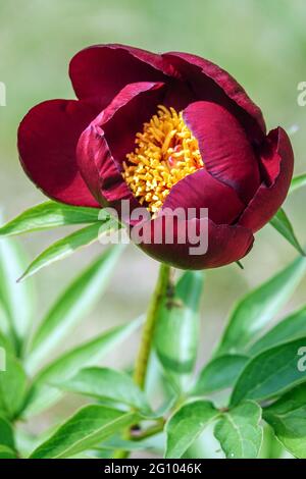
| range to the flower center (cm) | 48.6 |
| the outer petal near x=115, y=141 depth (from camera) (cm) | 49.7 |
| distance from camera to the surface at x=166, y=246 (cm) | 45.6 |
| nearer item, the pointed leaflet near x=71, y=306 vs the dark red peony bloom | dark red peony bloom |
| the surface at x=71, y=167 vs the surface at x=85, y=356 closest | surface at x=71, y=167 |
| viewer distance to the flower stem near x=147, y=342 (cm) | 53.0 |
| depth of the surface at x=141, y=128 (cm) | 49.9 |
